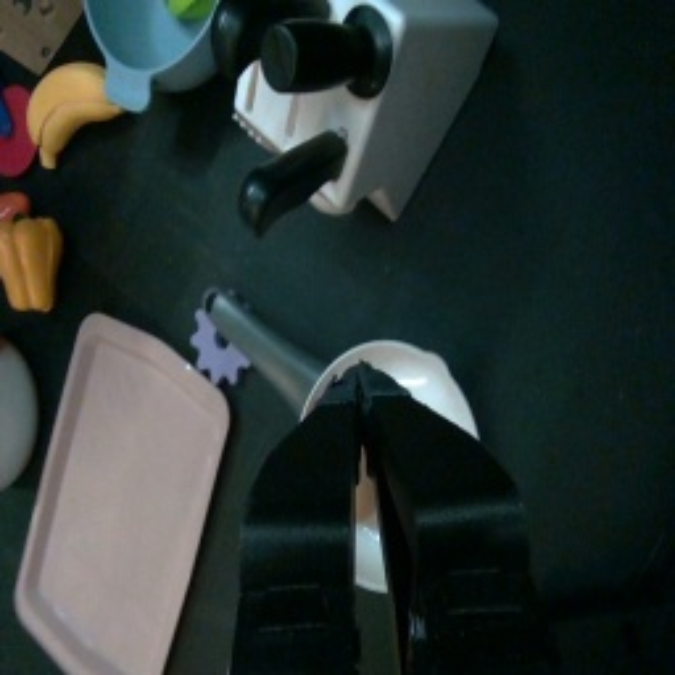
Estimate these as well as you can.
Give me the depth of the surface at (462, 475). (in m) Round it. 0.08 m
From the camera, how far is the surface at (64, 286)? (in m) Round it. 0.36 m
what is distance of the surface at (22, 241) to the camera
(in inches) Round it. 13 in
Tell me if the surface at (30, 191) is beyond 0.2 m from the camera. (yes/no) Yes
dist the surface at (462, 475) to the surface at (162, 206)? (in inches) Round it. 13 in
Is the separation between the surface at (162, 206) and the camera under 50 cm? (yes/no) Yes
